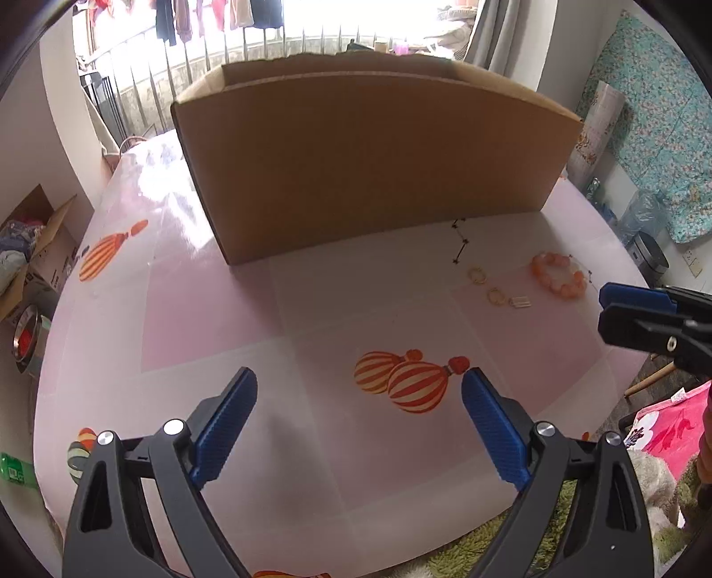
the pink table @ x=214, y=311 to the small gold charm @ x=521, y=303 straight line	0.193 m
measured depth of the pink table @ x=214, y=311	0.144 m
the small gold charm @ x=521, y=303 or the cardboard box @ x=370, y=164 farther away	the small gold charm
